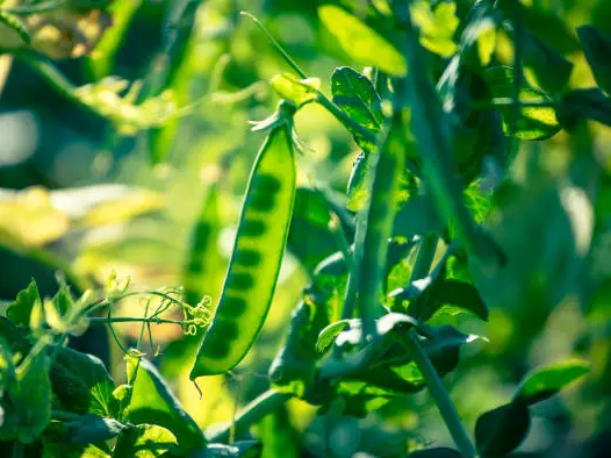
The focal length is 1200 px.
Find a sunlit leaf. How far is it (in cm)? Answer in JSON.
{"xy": [362, 41], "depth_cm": 32.1}
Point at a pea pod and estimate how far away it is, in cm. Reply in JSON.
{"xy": [252, 258], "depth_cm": 36.0}
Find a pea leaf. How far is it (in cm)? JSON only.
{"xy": [159, 405], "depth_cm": 36.8}
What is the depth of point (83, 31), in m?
0.47
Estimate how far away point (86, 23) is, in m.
0.47
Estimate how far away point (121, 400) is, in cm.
35.2
